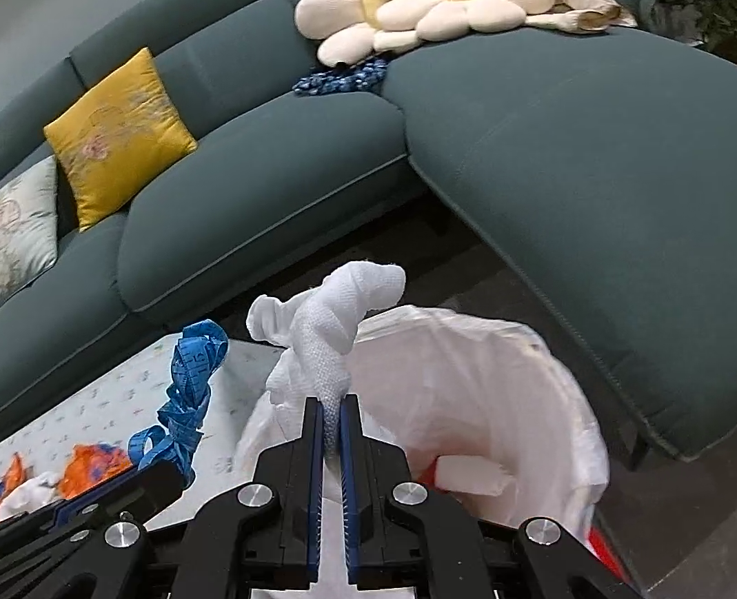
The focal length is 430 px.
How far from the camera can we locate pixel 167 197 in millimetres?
894

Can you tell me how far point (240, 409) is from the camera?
1.315 ft

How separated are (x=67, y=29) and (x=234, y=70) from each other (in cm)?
69.2

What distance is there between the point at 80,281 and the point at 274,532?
1.015m

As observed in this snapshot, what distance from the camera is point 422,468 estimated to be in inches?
18.85

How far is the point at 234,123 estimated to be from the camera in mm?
1052

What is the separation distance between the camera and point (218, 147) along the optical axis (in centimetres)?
94.8

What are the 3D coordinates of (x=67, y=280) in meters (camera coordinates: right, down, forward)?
(-0.733, -0.051, 0.862)

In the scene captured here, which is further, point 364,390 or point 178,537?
point 364,390

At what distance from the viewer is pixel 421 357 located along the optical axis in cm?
37.0

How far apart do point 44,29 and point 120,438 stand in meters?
1.491

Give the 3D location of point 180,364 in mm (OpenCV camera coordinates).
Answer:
(-81, 28, 171)

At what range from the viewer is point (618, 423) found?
0.659 meters

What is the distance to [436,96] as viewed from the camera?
761 millimetres

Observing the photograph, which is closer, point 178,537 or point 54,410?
point 178,537

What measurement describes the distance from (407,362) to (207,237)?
22.97 inches

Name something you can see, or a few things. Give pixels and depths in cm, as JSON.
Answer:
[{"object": "white cloth", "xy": [329, 318], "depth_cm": 13.8}, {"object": "white-lined bin", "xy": [502, 387], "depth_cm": 34.5}]

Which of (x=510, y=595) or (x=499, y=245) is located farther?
(x=499, y=245)
